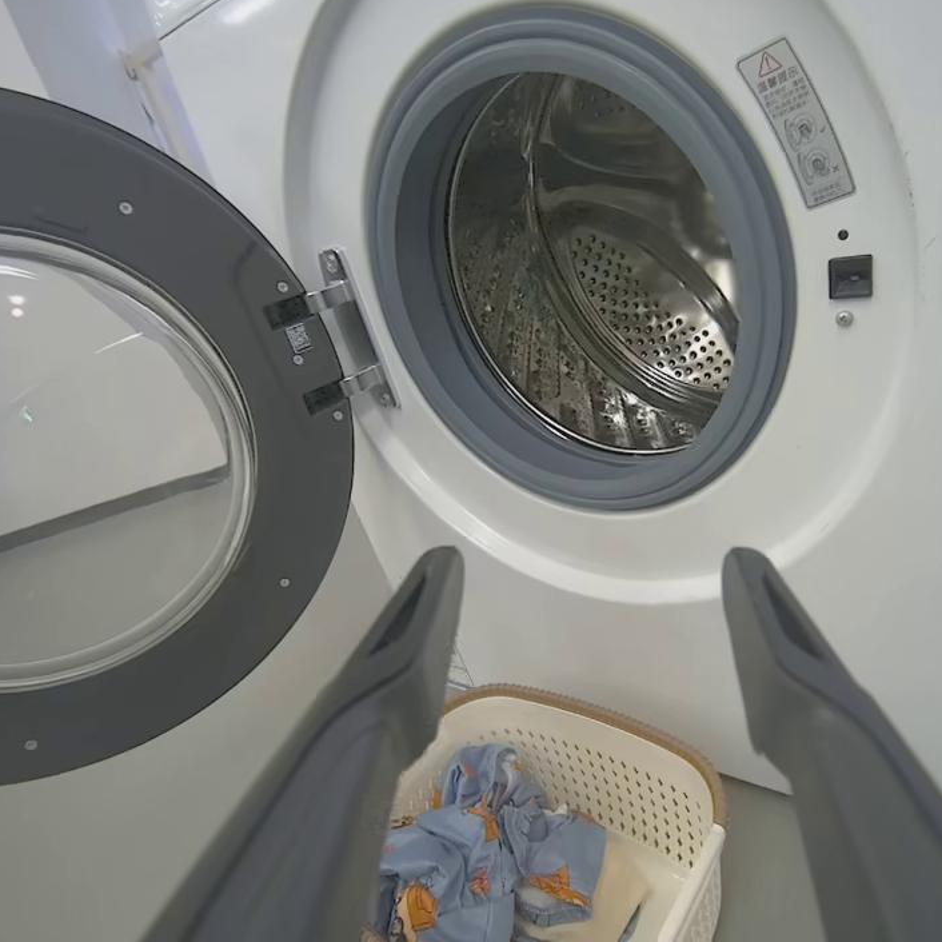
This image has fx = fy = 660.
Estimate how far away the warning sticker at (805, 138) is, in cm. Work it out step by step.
True size ≈ 7.7 cm
Edge pixels: (761, 49), (836, 199)
Size in pixels = √((836 − 761)² + (199 − 49)²) = 168 px
Distance = focal length × true size / size in pixels = 660 × 7.7 / 168 = 30.2 cm
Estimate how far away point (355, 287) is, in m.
0.51
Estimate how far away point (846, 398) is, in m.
0.36
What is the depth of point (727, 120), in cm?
32.2
